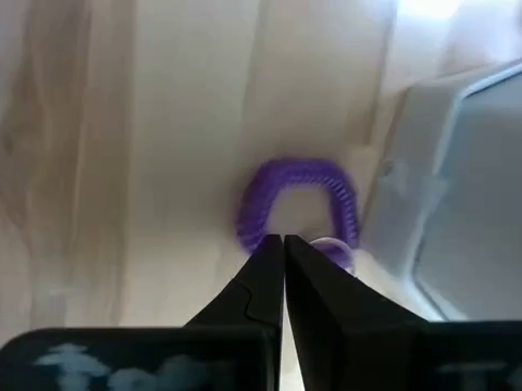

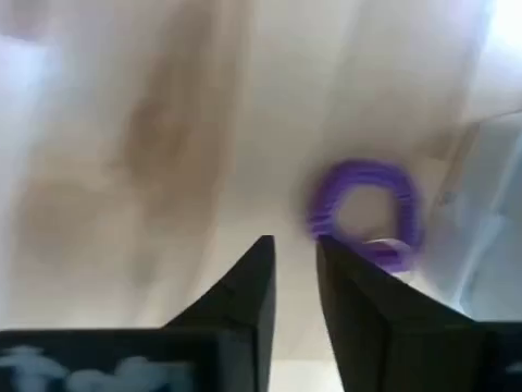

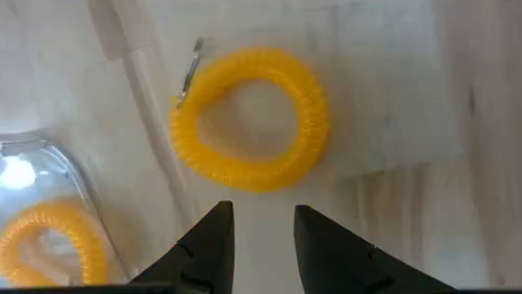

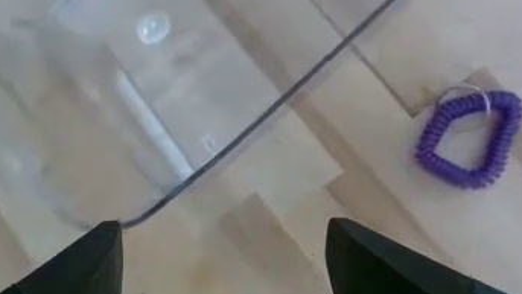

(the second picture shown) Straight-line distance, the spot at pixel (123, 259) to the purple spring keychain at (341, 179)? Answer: 8.2 centimetres
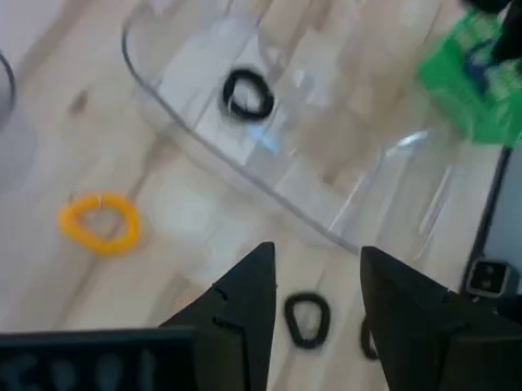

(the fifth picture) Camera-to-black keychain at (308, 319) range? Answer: 33.9 centimetres
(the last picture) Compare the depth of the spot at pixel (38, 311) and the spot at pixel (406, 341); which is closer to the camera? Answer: the spot at pixel (406, 341)
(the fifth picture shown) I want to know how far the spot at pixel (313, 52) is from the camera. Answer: 36.9 centimetres
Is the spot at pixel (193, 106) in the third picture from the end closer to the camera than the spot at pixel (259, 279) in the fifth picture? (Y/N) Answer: N
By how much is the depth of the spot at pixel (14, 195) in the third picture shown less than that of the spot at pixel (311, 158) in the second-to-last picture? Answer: 12.7 centimetres
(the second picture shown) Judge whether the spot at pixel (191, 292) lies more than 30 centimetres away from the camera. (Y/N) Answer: N
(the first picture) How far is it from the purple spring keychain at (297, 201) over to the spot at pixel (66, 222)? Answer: 7.4 centimetres
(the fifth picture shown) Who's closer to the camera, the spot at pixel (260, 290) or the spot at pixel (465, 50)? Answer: the spot at pixel (260, 290)
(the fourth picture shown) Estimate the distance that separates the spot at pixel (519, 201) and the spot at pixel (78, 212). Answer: 23.5 centimetres
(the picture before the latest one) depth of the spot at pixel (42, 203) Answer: 28.5 centimetres
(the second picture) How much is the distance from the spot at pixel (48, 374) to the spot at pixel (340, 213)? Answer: 11.6 centimetres
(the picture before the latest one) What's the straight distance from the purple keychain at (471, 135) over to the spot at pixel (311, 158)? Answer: 7.9 centimetres
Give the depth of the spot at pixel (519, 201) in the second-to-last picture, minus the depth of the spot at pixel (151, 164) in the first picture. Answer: 16.3 centimetres
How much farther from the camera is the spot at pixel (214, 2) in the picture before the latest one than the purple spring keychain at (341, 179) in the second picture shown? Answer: 15.3 centimetres
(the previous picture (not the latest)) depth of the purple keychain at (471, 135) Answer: 26.8 centimetres
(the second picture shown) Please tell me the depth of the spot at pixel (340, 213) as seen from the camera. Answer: 13.9 centimetres
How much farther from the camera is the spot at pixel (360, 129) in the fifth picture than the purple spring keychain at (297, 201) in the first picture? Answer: 25.3 centimetres
